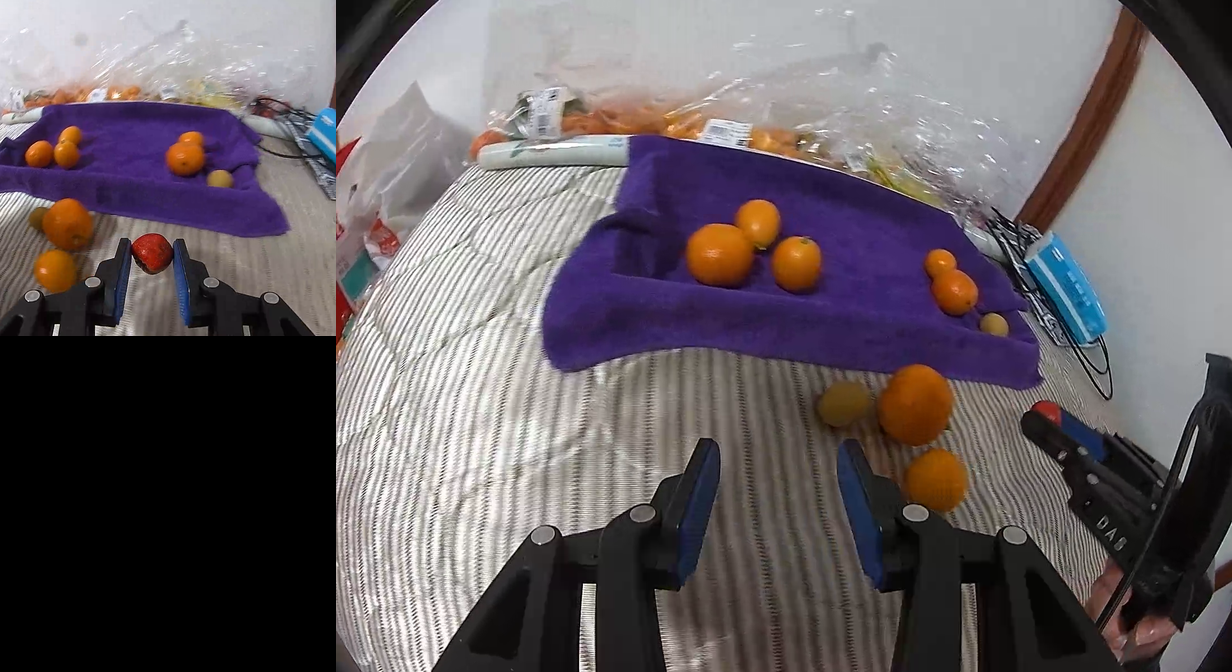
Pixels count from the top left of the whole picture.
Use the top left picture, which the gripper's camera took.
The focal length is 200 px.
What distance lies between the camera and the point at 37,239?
0.511ft

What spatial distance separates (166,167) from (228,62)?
29.5 cm

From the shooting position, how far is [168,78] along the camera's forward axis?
15.27 inches

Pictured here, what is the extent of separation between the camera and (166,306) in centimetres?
12.0

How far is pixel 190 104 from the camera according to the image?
13.20 inches

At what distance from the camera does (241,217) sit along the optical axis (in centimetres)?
16.7

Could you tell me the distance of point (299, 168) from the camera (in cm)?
26.7

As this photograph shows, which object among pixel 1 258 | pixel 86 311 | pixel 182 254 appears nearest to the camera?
pixel 86 311

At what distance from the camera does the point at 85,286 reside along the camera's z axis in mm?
65

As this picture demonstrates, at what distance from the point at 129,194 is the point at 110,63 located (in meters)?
0.374

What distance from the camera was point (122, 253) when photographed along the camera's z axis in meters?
0.094

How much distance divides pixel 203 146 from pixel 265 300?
0.690 feet

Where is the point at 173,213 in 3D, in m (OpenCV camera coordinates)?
(0.005, 0.040, 0.177)

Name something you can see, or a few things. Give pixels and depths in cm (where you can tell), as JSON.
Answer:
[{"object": "clear plastic bags", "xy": [116, 71]}, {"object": "purple towel", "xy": [129, 163], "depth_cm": 24.6}, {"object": "loose oranges", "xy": [67, 224], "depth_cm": 14.0}]

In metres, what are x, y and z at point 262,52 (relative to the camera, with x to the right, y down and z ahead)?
(0.237, -0.293, 0.395)

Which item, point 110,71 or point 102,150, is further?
point 110,71

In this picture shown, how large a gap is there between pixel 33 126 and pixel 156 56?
29.5 cm

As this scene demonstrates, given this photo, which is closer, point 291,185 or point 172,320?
point 172,320
